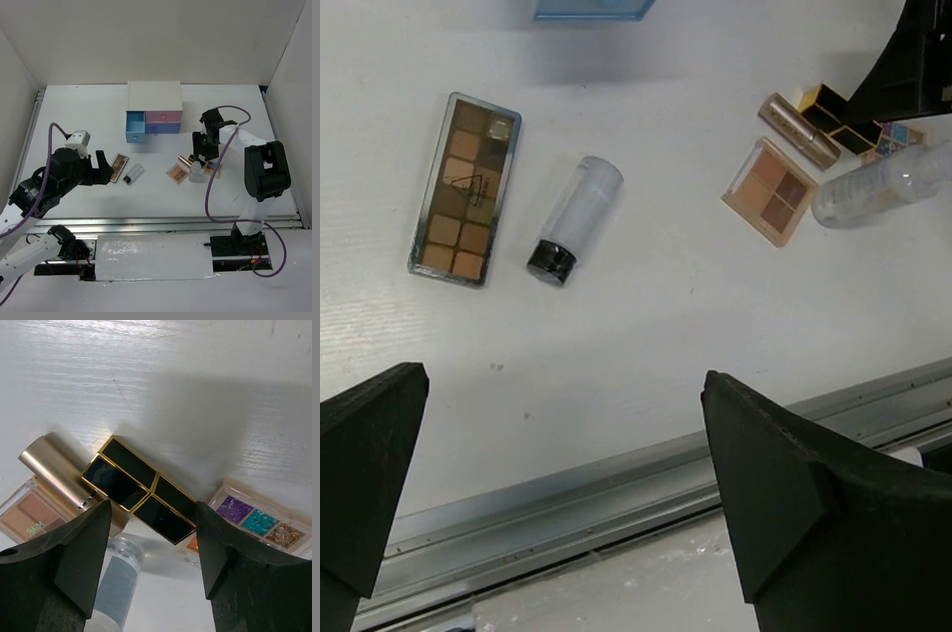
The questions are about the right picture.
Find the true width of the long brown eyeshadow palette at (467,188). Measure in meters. 0.051 meters
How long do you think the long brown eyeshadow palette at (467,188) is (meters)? 0.129 meters
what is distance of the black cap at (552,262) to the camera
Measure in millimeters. 346 millimeters
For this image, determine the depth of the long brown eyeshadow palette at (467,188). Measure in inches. 14.1 inches
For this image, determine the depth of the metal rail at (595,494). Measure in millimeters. 380 millimeters
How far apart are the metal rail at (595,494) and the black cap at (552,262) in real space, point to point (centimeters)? 17.3 centimeters
